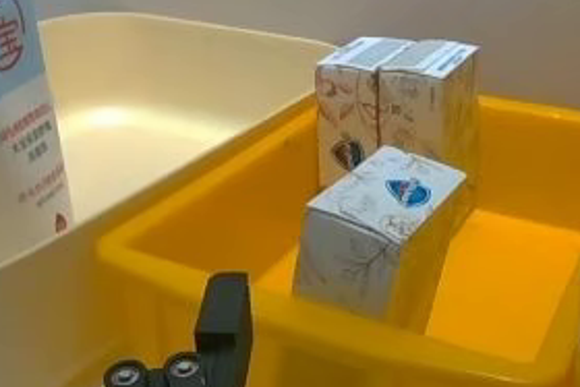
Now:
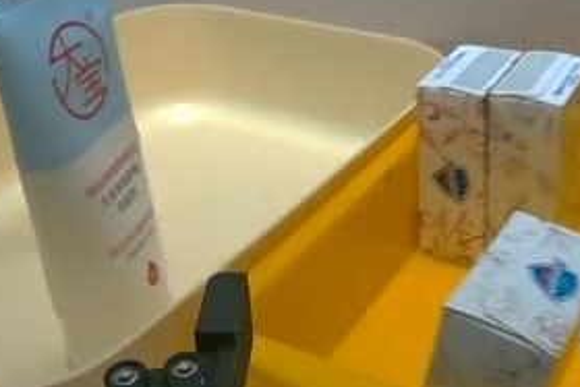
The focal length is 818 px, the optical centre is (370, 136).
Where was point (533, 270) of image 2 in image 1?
[390, 184]
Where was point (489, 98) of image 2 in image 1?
[379, 73]
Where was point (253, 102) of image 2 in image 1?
[176, 104]
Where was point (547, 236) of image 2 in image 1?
[408, 163]
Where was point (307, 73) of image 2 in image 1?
[226, 74]
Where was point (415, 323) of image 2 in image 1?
hidden
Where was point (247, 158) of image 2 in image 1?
[166, 152]
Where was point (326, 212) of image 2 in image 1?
[224, 167]
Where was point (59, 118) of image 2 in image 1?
out of view
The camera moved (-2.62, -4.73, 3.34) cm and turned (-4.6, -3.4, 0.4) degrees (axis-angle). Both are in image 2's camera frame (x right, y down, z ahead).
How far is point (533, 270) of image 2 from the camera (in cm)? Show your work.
Match in image 1: (390, 184)
Lens distortion: small
Without the rotation = (390, 184) rotated by (4.6, 3.4, -0.4) degrees = (439, 118)
Parallax in y = 118 - 270 = -152 px
Pixels from centre = 118 - 136 = -18 px
Depth = (focal length · move down - pixels from centre · move ahead) / parallax = (818 · (-4.73) - (-18) · 3.34) / (-152) = (-3869.14 - (-60.12)) / (-152) = -3809.02 / (-152) = 25.1 cm
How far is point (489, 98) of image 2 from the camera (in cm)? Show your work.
Match in image 1: (379, 73)
Lens distortion: small
Without the rotation = (379, 73) rotated by (4.6, 3.4, -0.4) degrees = (427, 6)
Parallax in y = 6 - 98 = -92 px
Pixels from centre = 6 - 136 = -130 px
Depth = (focal length · move down - pixels from centre · move ahead) / parallax = (818 · (-4.73) - (-130) · 3.34) / (-92) = (-3869.14 - (-434.2)) / (-92) = -3434.94 / (-92) = 37.3 cm
